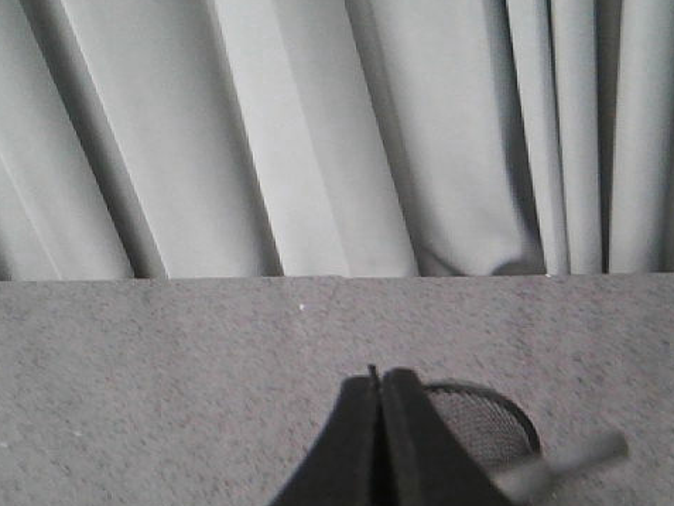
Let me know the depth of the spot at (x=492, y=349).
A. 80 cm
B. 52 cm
B

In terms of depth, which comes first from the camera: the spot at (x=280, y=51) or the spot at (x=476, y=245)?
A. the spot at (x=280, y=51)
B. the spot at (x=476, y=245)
A

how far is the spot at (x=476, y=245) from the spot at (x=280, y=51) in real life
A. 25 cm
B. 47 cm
A

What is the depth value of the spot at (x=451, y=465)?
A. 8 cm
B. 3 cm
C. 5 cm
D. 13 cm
A

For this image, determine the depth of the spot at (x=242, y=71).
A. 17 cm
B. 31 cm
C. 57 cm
C

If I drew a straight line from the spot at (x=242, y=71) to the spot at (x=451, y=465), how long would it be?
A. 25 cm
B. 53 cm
B

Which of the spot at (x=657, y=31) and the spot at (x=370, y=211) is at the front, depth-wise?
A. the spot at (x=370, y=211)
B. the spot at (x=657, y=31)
B

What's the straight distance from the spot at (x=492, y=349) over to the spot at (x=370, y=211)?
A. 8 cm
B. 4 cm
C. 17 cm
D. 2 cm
C

